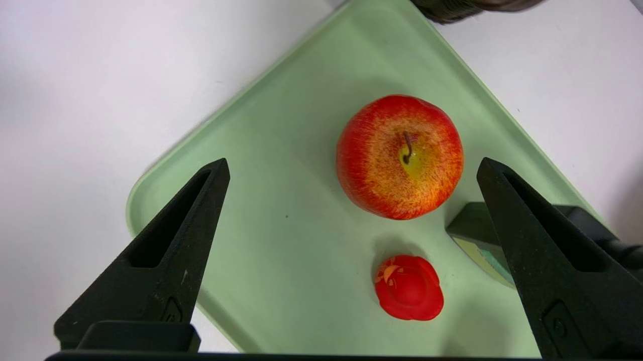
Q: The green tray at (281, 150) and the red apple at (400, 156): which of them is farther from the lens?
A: The green tray
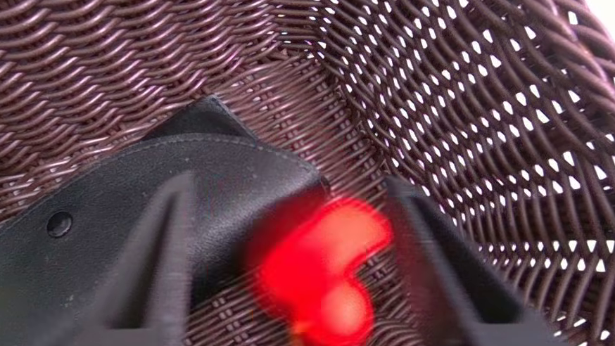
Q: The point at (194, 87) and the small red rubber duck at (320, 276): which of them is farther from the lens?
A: The point at (194, 87)
